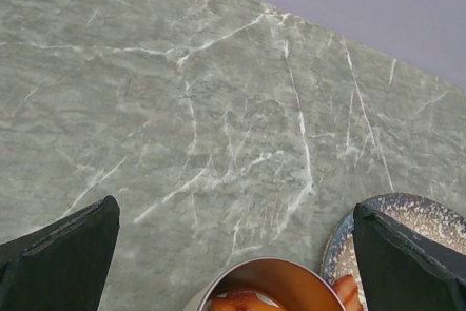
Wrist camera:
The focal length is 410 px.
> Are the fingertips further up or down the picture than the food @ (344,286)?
up
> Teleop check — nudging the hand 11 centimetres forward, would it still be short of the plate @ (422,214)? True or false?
true
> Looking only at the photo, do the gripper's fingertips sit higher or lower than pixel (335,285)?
higher
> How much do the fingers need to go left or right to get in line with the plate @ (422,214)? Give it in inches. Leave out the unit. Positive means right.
+7.4
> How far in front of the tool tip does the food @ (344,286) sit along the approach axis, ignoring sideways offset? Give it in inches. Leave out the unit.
2.3
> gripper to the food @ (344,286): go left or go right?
right
